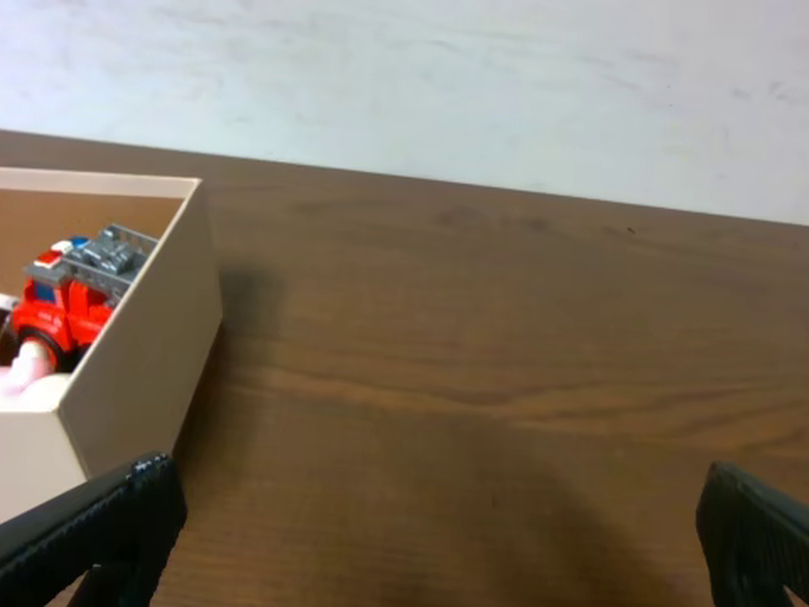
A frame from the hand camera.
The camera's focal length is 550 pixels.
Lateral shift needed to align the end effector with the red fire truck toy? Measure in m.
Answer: left by 0.184 meters
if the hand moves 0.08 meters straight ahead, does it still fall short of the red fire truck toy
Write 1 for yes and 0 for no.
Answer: 1
